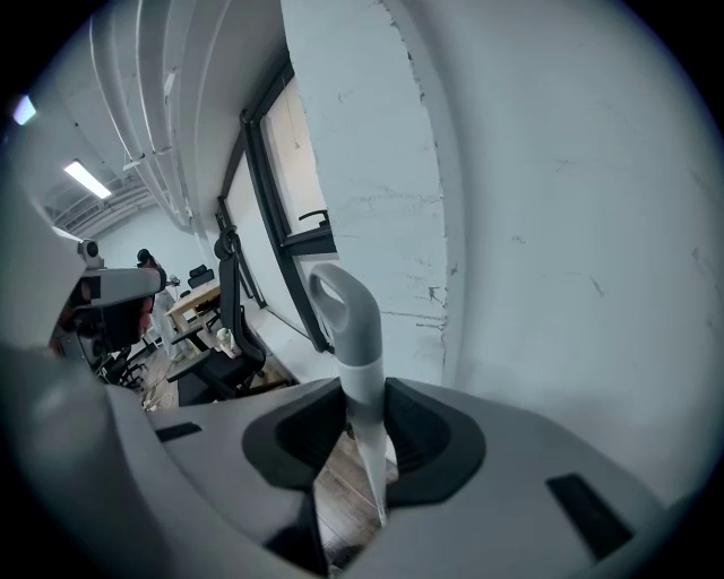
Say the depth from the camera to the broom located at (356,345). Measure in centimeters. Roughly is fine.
7 cm
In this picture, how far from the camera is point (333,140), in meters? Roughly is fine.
0.10 m
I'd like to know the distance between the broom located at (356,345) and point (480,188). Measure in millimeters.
133 mm
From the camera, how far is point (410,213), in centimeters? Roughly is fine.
10 cm
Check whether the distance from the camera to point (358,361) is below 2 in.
nope
